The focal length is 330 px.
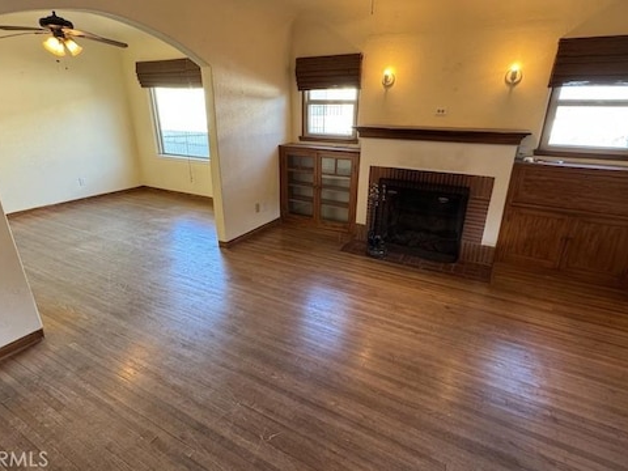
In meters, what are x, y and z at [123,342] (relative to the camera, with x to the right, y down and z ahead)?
(-1.43, 0.80, 2.47)

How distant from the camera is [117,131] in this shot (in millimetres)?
6161

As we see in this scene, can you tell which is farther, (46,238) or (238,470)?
(46,238)

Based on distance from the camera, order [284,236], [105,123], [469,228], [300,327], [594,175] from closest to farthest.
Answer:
1. [300,327]
2. [594,175]
3. [469,228]
4. [284,236]
5. [105,123]

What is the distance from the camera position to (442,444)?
1744mm

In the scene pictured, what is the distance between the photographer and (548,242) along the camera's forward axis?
138 inches

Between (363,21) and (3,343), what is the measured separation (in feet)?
15.1

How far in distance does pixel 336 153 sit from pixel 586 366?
10.8 feet

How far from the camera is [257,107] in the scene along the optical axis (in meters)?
4.13

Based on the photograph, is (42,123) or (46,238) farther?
(42,123)

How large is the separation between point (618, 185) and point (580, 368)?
75.4 inches

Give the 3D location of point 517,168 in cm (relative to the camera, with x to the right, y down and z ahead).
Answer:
(212, -70, 341)

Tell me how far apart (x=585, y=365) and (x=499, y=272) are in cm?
140

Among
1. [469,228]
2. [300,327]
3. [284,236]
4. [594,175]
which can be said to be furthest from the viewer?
[284,236]

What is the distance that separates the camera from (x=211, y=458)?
1666mm

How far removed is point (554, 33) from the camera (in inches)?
127

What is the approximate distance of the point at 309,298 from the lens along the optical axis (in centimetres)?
308

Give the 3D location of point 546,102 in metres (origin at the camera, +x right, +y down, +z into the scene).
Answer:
(2.41, -1.38, 3.40)

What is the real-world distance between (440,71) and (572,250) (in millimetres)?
2412

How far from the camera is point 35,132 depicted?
5130 millimetres

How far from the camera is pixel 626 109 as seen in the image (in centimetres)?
321

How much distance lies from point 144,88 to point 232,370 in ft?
18.7

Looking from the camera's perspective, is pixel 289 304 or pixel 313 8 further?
pixel 313 8
